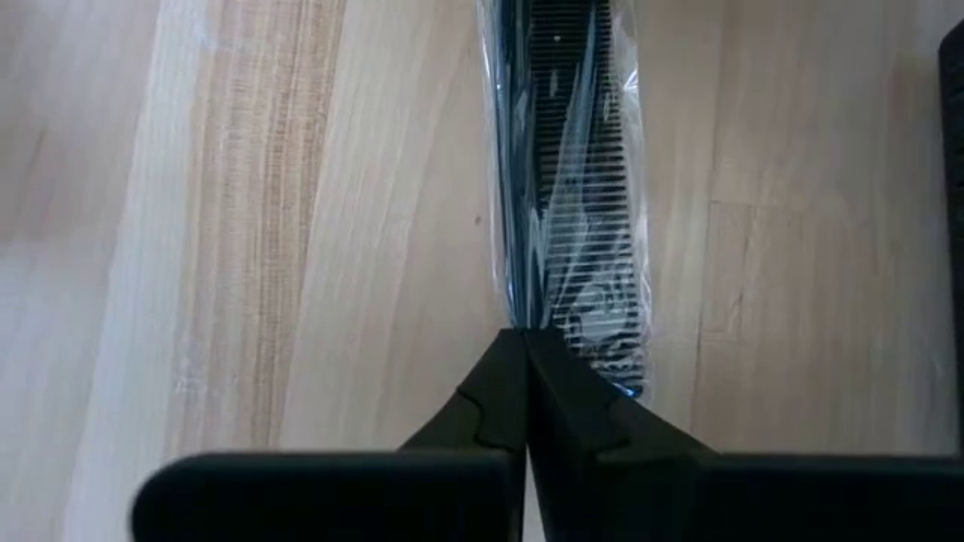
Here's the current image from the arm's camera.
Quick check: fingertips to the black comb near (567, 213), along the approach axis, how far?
Roughly 0.3 in ahead of the tips.
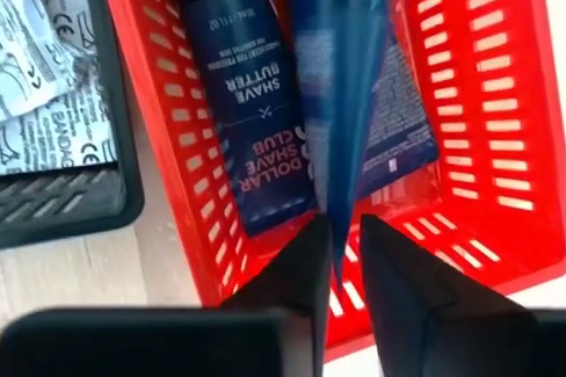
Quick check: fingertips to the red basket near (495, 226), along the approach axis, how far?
Roughly 1.1 in ahead of the tips.
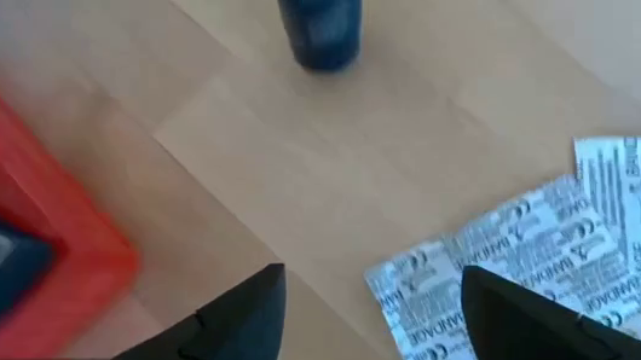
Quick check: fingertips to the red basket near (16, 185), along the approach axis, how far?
Roughly 2.0 in ahead of the tips.
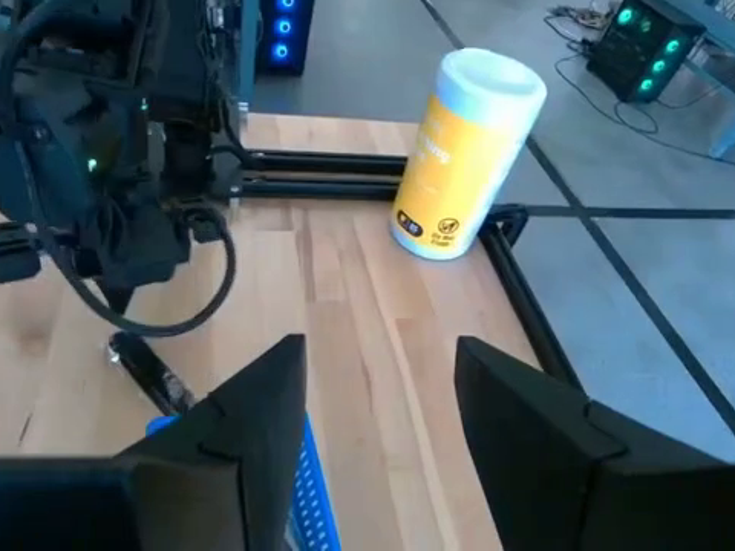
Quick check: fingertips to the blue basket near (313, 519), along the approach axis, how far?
Roughly 6.3 in ahead of the tips.
